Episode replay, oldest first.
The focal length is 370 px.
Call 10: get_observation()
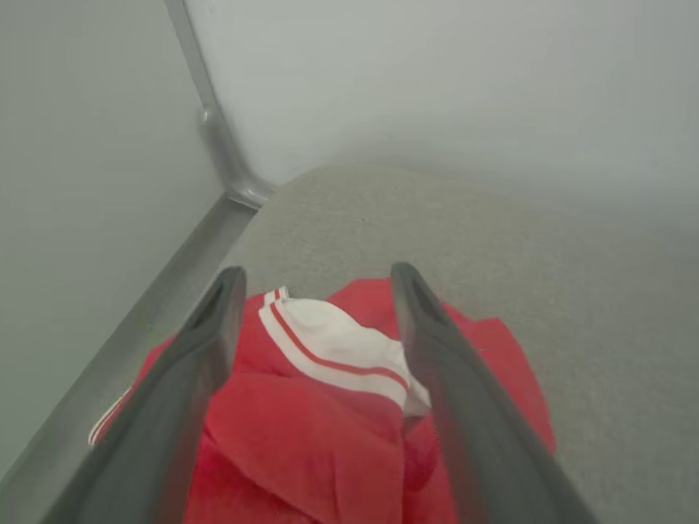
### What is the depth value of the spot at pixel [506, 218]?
approximately 338 millimeters

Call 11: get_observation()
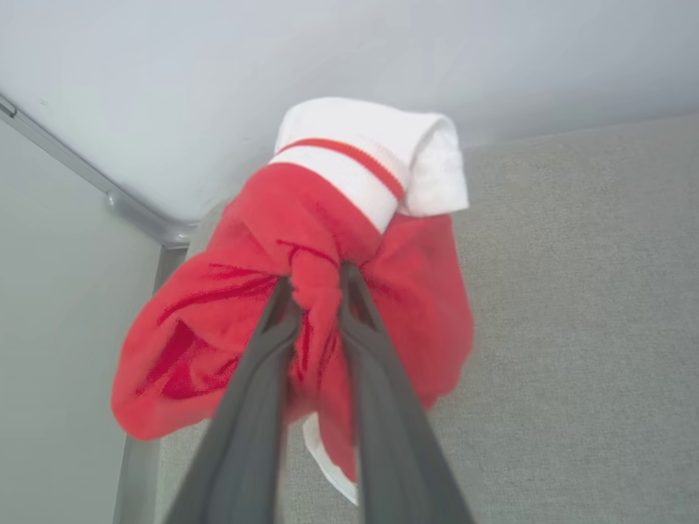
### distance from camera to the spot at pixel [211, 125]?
approximately 546 millimeters

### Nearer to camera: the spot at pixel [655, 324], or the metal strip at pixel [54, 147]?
the spot at pixel [655, 324]

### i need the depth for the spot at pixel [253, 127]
approximately 553 millimeters

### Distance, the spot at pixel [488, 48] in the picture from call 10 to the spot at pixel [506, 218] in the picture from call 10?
approximately 183 millimeters

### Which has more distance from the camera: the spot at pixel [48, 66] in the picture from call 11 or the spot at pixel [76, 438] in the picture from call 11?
the spot at pixel [76, 438] in the picture from call 11

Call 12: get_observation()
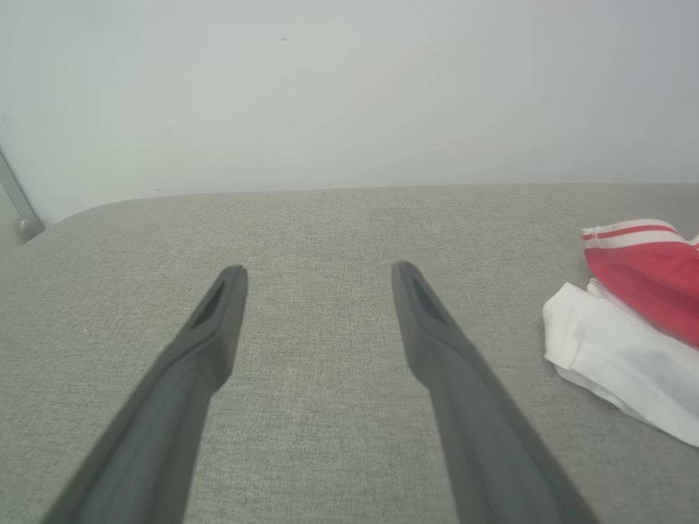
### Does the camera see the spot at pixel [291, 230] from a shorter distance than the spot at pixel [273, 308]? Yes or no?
no

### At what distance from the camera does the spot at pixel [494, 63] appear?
approximately 522 millimeters

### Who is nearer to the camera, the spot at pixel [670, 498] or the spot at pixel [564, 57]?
the spot at pixel [670, 498]

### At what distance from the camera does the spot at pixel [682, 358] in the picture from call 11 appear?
approximately 290 millimeters

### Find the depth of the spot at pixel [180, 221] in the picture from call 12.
approximately 388 millimeters

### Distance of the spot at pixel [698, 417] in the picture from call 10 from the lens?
approximately 228 millimeters

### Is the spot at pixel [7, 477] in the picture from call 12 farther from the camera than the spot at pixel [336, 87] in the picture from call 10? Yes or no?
no

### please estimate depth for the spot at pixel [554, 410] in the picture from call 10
approximately 232 millimeters

